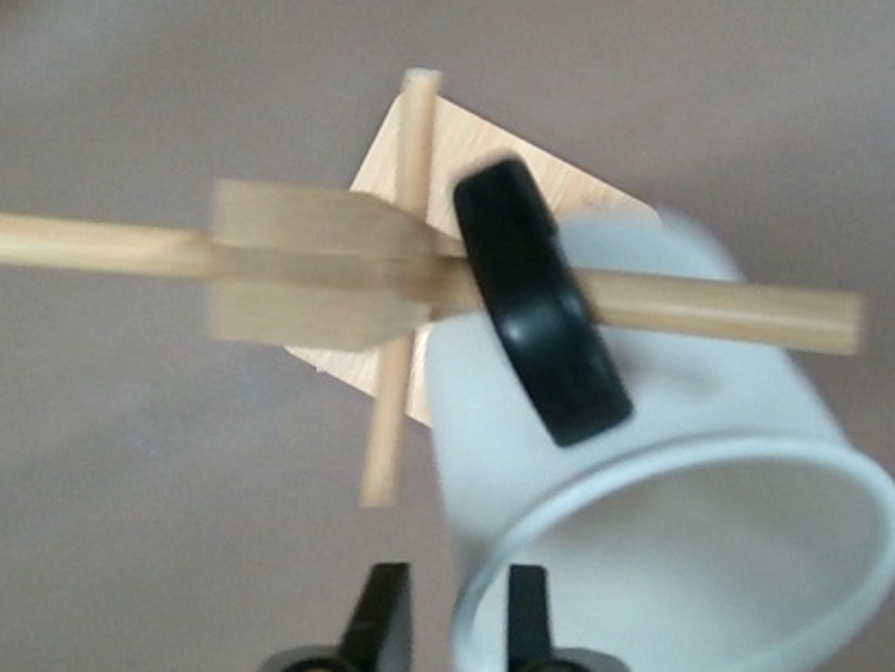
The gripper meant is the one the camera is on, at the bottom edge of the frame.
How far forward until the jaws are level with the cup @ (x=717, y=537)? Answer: 0.059 m.
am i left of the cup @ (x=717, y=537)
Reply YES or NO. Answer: YES.
